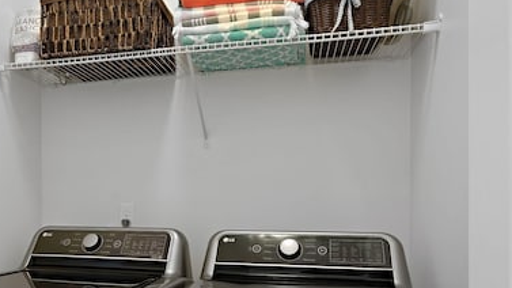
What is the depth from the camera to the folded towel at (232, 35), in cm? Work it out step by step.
Edge pixels: (178, 41), (301, 31)
Real size across the line of sight ~ 38.2 cm
Size in pixels = sqrt((301 - 178)**2 + (41 - 31)**2) = 123 px
Focal length ~ 440 px
Depth = focal length * real size / size in pixels = 440 * 38.2 / 123 = 136.7 cm
